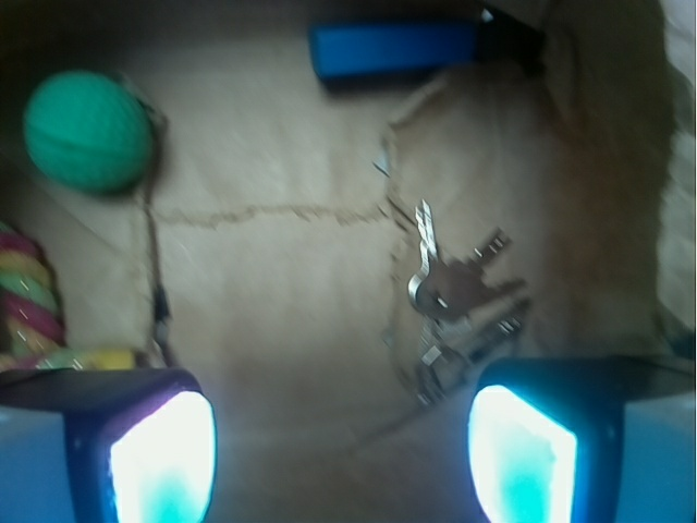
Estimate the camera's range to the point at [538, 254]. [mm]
161 millimetres.
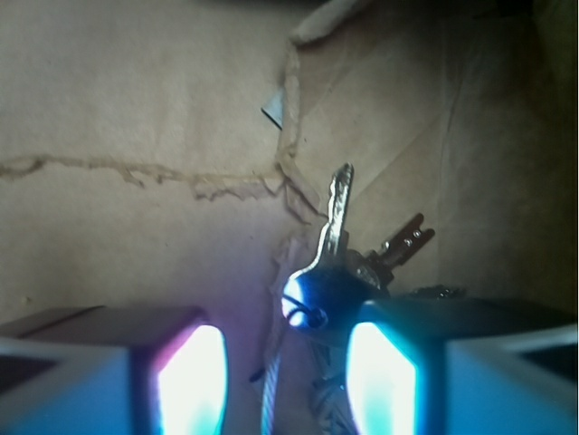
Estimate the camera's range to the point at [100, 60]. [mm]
72 millimetres.
